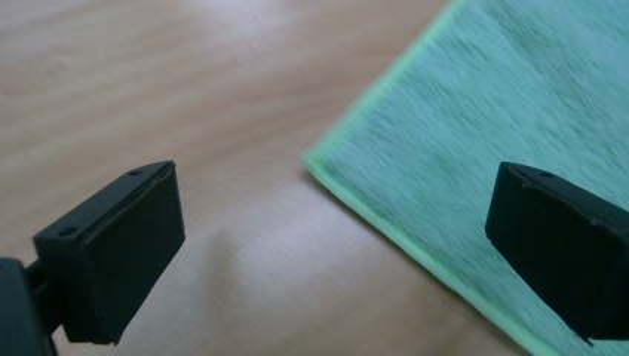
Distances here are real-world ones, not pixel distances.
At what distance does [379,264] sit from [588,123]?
11.7 centimetres

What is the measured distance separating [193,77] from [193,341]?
0.112 metres

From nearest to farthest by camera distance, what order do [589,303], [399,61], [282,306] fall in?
[589,303]
[282,306]
[399,61]

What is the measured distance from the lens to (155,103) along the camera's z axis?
14.4 cm

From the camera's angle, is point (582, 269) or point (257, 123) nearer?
point (582, 269)

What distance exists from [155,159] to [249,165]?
0.040 metres

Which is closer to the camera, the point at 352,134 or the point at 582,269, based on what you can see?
the point at 582,269

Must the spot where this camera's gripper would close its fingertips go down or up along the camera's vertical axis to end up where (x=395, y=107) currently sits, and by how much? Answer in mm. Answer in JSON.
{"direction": "up", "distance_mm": 38}

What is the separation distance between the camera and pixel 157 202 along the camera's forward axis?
0.248 feet

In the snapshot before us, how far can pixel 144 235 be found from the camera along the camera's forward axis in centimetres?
7.1

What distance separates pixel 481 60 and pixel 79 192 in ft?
0.620

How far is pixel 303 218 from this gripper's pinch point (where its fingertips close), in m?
0.020

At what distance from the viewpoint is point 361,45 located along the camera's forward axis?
160mm

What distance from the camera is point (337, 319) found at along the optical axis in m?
0.108

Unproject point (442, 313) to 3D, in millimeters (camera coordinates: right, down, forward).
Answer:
(44, 47, 109)

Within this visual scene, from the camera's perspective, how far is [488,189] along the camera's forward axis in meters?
0.129

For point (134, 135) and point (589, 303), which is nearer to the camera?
point (589, 303)

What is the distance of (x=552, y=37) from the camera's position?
164mm

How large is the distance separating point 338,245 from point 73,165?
11.2 cm

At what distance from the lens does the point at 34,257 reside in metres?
0.110

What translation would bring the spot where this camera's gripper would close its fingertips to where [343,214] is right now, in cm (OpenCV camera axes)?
(0.1, 0.8, 1.1)

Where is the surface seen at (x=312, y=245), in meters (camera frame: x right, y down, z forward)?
(0.000, 0.025, 0.118)

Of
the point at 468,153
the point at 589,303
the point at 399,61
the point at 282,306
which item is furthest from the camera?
the point at 399,61

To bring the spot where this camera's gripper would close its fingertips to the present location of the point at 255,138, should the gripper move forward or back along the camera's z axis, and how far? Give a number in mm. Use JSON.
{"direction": "forward", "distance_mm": 25}

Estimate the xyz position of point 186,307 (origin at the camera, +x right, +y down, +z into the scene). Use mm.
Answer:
(-43, 45, 109)

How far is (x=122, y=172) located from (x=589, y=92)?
8.33 inches

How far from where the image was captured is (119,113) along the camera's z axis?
14.1cm
